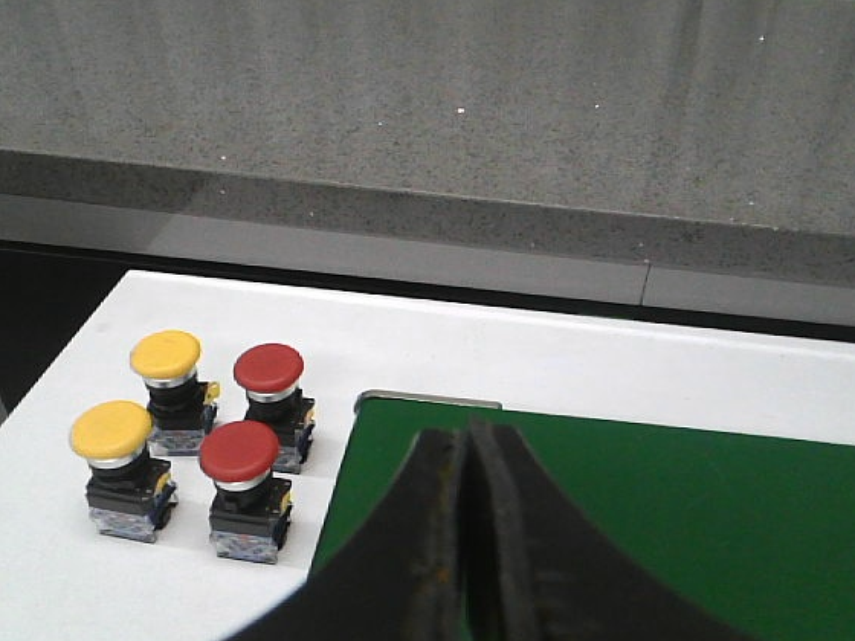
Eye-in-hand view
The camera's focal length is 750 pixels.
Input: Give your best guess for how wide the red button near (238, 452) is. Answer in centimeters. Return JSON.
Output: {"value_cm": 3.6}
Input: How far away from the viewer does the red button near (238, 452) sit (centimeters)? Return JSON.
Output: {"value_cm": 36.7}
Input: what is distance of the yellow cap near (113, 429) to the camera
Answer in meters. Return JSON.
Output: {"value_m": 0.375}
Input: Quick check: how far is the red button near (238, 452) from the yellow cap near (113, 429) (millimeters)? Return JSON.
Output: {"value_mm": 65}
